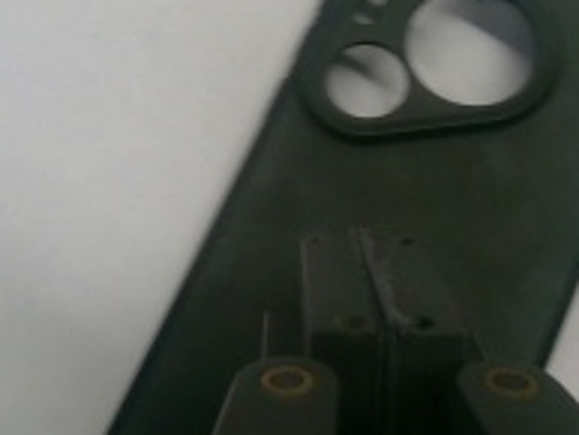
Given 30 cm, is the spot at x=451, y=262 nearer the camera than that? Reply YES or NO. -> YES.
Estimate the camera's range to the spot at x=163, y=370. -> 13.5 cm.
closer to camera: the spot at x=4, y=43 or the spot at x=133, y=403? -> The spot at x=133, y=403.
Tell me the distance from the viewpoint to the case at x=544, y=157. -> 14.3 cm.
How far is the case at x=544, y=157 located from the spot at x=196, y=184? -> 7.8 cm.
